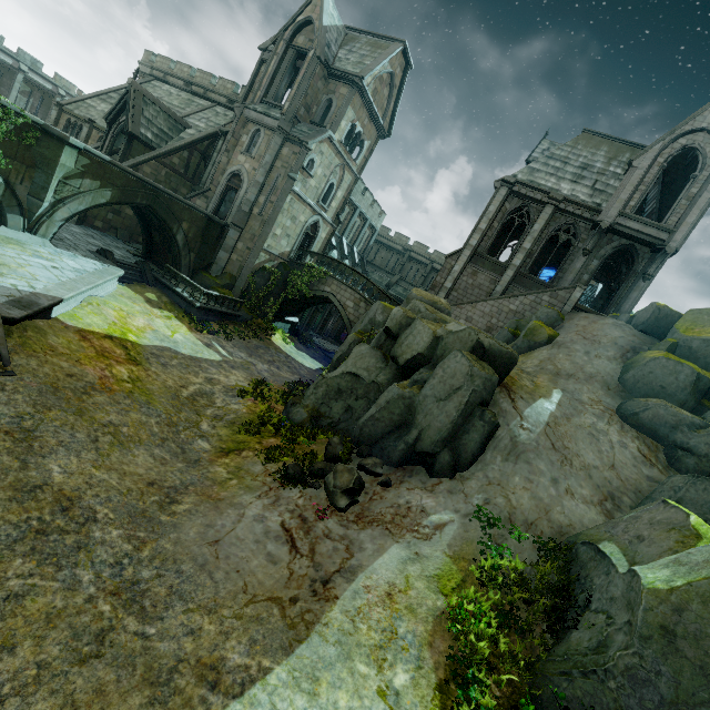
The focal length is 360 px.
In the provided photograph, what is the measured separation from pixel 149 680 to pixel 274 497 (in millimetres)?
4677

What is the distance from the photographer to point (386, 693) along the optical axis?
586 centimetres

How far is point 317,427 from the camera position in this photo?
13875 millimetres

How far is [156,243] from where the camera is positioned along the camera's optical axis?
2436 centimetres

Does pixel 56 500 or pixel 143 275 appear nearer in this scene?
pixel 56 500

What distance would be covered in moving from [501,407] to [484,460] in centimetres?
217

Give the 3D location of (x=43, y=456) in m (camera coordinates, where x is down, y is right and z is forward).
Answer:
(2.12, -6.51, 7.43)

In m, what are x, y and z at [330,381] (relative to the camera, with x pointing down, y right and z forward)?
(1.13, -1.08, 15.41)

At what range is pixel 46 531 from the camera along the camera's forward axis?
6.22m

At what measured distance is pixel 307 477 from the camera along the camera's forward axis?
10375 mm

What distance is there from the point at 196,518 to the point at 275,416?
544 centimetres

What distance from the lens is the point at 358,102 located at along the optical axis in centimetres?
2595

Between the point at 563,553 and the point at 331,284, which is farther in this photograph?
the point at 331,284

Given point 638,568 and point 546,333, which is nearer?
point 638,568

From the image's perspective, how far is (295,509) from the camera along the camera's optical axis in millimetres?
9312

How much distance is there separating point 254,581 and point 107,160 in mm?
19736

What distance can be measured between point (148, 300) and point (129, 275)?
2.64m

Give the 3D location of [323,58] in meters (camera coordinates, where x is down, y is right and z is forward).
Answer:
(-20.06, -2.14, 24.00)

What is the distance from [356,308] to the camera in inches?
1028

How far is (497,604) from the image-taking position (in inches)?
297

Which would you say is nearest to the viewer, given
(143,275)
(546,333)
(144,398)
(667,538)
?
(667,538)

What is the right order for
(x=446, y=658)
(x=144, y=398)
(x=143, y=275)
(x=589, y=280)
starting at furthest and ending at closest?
(x=589, y=280)
(x=143, y=275)
(x=144, y=398)
(x=446, y=658)

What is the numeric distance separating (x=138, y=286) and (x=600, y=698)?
2466 centimetres
